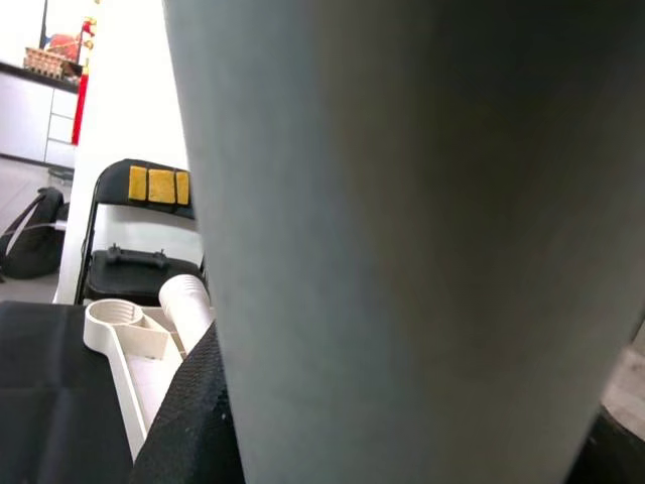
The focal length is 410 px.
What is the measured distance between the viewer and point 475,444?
0.06 meters

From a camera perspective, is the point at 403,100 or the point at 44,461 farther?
the point at 44,461

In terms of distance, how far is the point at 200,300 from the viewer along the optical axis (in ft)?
1.41

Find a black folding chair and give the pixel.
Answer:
(141,277)

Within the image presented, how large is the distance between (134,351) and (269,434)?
0.41 metres

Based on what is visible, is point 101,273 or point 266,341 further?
point 101,273

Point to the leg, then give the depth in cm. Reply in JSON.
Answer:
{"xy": [402, 231], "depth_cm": 4.3}

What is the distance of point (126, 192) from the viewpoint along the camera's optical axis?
1.07 meters

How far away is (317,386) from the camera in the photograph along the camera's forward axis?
0.05 metres

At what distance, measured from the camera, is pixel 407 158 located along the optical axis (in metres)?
0.04

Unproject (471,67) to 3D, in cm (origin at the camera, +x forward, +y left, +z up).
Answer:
(3.8, -1.3, 1.6)

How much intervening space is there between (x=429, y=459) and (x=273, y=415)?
22 millimetres

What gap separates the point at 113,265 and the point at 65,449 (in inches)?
31.44

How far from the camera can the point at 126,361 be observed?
396 mm

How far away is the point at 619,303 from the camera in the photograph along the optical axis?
0.05m

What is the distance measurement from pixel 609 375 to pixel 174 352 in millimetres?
404

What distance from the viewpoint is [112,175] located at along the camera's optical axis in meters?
1.05

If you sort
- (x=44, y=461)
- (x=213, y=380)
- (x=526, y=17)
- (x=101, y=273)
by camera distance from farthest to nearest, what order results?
(x=101, y=273), (x=44, y=461), (x=213, y=380), (x=526, y=17)

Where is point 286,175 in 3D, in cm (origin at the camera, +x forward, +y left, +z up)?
(4.3, 0.4, 0.7)
